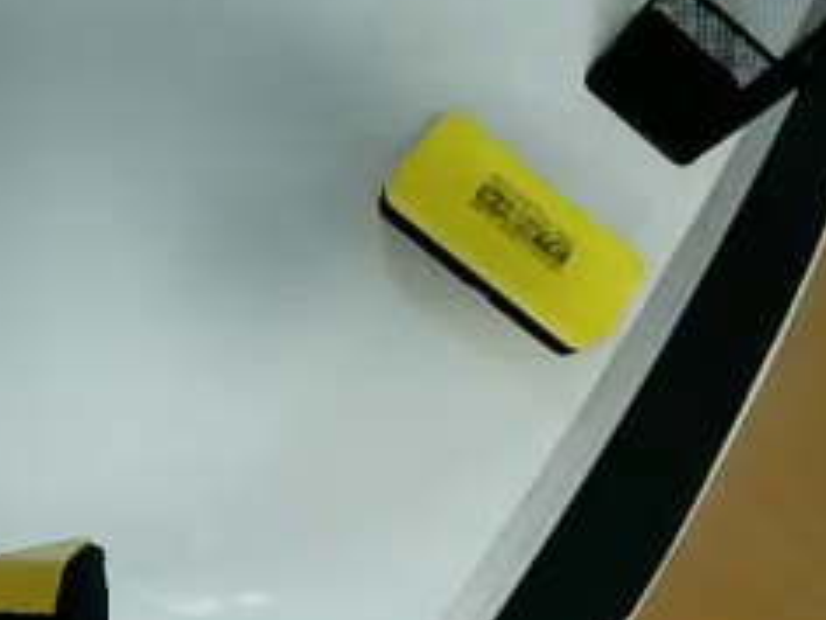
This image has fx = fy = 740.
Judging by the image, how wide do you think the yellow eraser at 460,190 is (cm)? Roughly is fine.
5 centimeters
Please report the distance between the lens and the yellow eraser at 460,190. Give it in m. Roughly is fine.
0.30 meters
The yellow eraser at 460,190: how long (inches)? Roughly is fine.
4 inches
